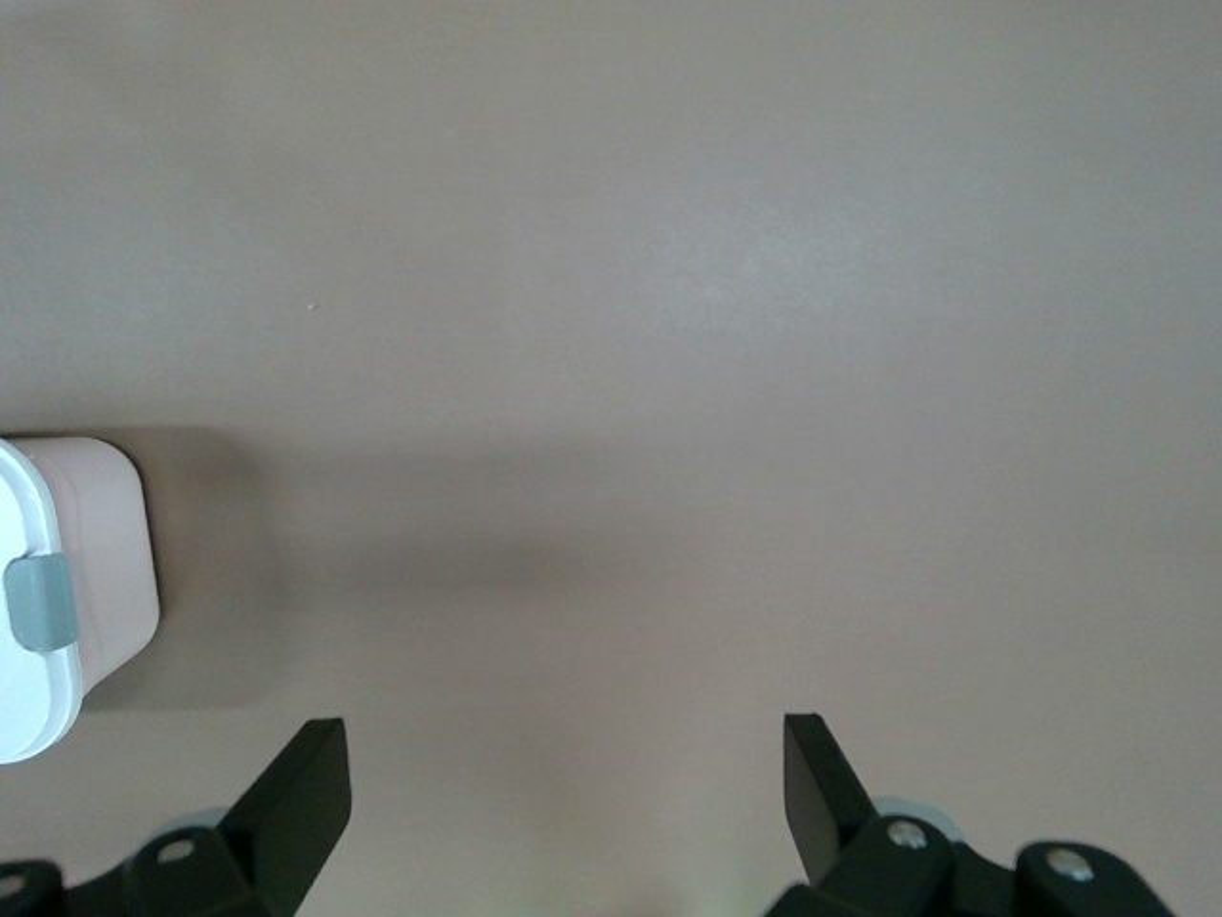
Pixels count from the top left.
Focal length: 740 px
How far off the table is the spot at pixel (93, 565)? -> Its height is 9.7 cm.
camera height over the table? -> The camera is at 60.4 cm.
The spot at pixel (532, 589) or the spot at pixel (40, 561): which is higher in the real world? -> The spot at pixel (40, 561) is higher.
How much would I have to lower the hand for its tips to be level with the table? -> The tips are 45.3 cm up.
